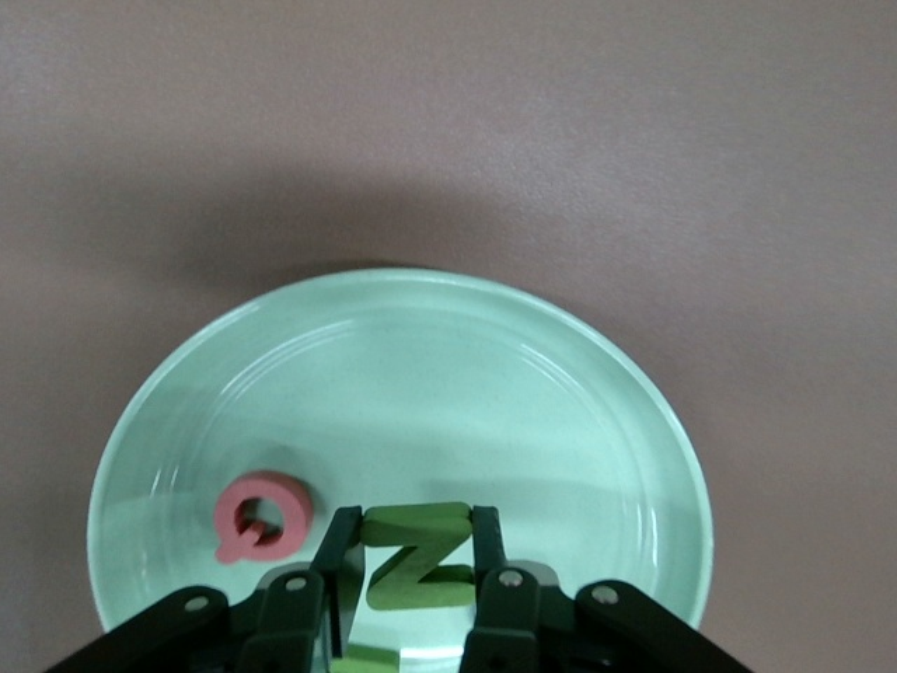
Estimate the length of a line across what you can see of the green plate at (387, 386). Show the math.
Physical size ~ 17.5 cm
Opposite edges: (106, 449), (689, 446)
Size in the image = sqrt((689 - 106)**2 + (449 - 446)**2) = 583 px
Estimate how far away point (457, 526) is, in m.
0.15
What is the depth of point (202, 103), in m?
0.16
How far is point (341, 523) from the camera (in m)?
0.15
